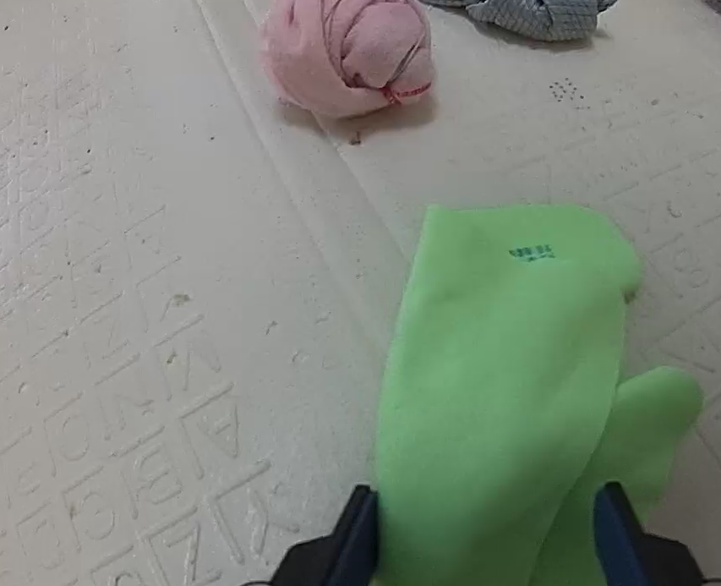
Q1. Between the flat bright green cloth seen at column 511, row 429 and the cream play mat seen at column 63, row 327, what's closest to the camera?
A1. The flat bright green cloth

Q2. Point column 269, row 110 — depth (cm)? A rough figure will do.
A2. 19 centimetres

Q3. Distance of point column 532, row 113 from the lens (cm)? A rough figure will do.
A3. 18 centimetres

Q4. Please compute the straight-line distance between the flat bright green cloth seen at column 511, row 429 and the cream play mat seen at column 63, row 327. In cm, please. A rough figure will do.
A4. 15 centimetres

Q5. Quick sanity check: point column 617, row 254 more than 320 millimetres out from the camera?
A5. No

